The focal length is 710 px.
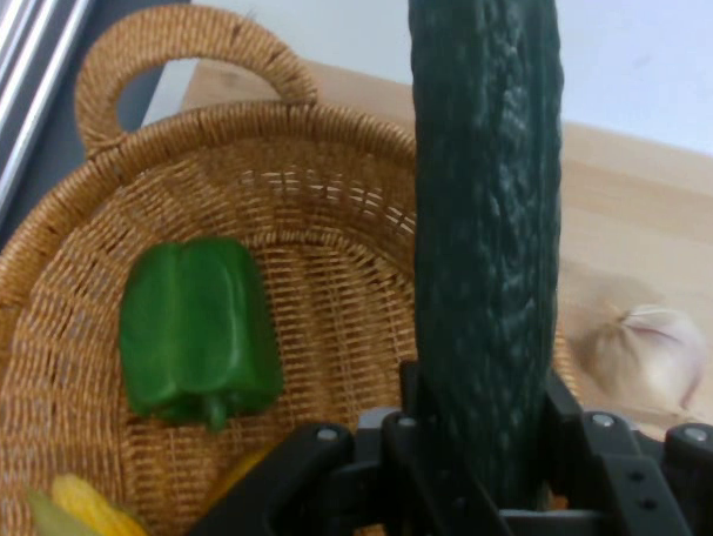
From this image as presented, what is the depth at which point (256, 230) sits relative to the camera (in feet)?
1.21

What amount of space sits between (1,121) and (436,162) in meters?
0.32

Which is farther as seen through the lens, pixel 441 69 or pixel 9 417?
pixel 9 417

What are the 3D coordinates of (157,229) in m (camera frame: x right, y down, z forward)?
(-0.098, -0.019, 0.354)

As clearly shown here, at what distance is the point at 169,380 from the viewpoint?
0.30 meters

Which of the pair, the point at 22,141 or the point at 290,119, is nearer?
the point at 290,119

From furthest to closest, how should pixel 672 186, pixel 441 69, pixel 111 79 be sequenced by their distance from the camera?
pixel 672 186, pixel 111 79, pixel 441 69

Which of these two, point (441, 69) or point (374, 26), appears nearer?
point (441, 69)

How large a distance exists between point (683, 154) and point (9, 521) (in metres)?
0.36

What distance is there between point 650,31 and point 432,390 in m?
0.30

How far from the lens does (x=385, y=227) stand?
355 millimetres

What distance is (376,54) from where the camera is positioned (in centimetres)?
38.7

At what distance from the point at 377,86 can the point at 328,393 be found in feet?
0.54

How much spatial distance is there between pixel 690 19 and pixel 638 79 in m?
0.04

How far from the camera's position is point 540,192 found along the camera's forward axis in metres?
0.14

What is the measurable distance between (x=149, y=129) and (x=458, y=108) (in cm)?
22.5

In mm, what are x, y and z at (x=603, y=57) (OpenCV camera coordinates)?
(127, -109, 370)

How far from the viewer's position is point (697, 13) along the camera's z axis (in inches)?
14.42

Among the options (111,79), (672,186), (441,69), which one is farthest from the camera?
(672,186)

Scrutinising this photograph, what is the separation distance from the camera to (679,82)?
1.184 ft

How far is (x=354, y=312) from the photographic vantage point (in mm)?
357

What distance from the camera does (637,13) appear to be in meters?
0.37

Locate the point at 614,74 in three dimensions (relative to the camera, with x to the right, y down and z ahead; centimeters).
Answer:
(13.2, -9.9, 36.7)
